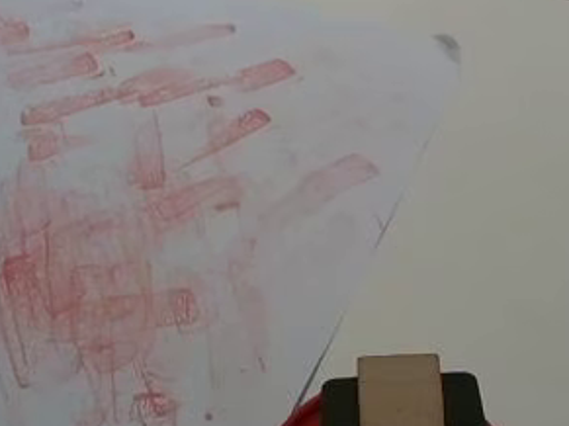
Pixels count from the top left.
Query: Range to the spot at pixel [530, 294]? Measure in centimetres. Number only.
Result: 22.1
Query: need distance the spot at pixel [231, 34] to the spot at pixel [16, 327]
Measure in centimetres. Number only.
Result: 13.0
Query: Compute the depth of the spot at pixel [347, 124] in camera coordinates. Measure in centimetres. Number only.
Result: 26.3
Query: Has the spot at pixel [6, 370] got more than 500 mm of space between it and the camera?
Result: no
